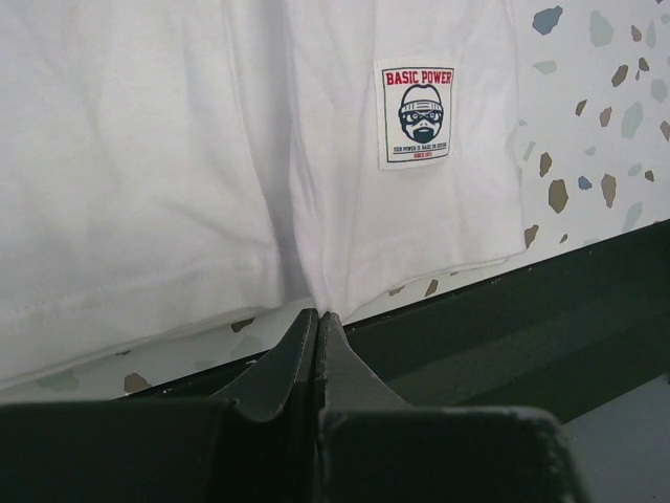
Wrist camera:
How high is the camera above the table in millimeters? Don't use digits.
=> One hundred sixty-seven millimetres.
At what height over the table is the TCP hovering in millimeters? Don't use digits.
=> Thirty-three millimetres.
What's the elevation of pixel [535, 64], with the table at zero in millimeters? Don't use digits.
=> Zero millimetres.
